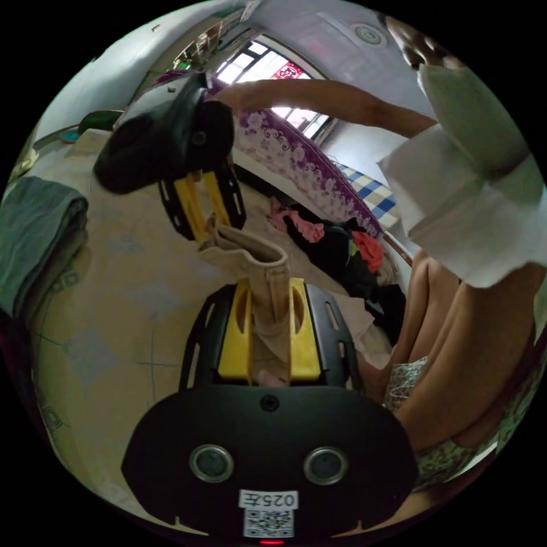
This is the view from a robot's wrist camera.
By my estimate, pixel <372, 254> is 1.6 metres from the camera.
The camera sees pixel <347, 274> at a depth of 1.5 metres.
Along the camera's viewing axis, pixel <288, 223> is 1.5 metres out.
Pixel <320, 282> sits 1.2 metres from the camera.
Measured in 3D, the distance from pixel <320, 282> to pixel <347, 274> is 0.5 metres.
The distance from the camera to pixel <339, 278> comes out to 1.5 metres.
The actual distance between pixel <339, 278> and pixel <372, 254> is close to 0.5 metres.
